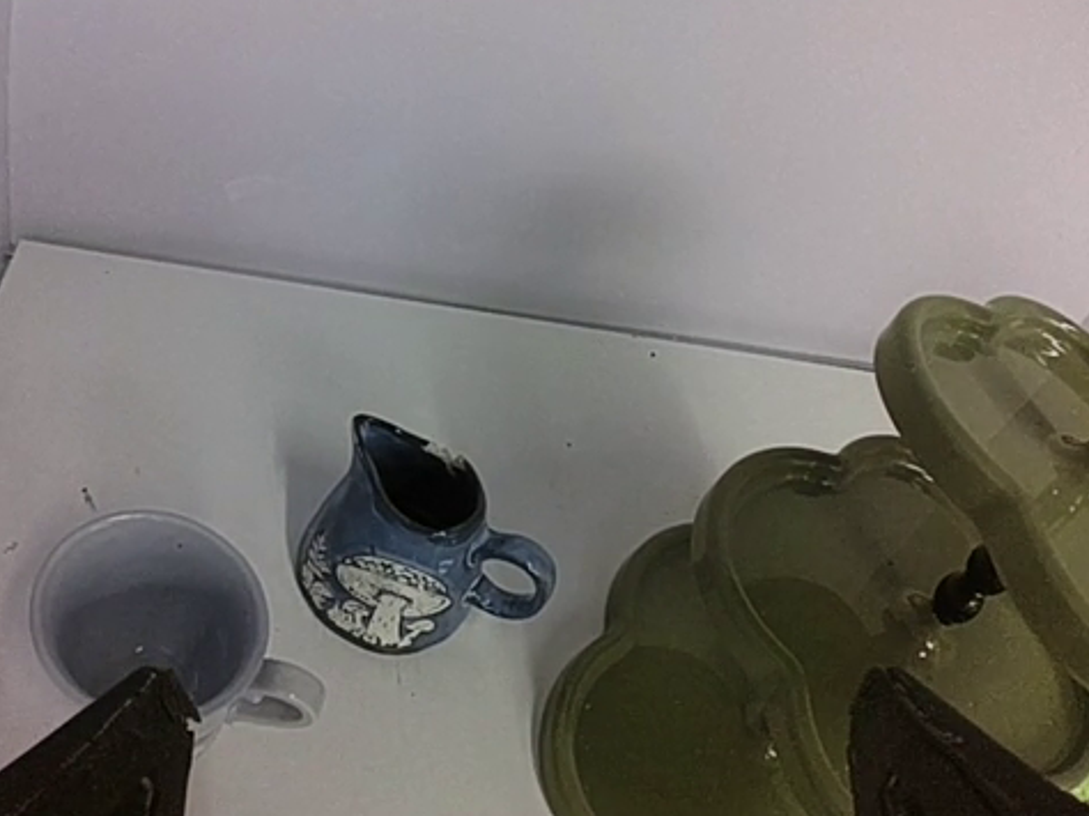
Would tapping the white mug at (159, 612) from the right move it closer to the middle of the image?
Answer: No
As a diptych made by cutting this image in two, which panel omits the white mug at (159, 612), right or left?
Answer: Right
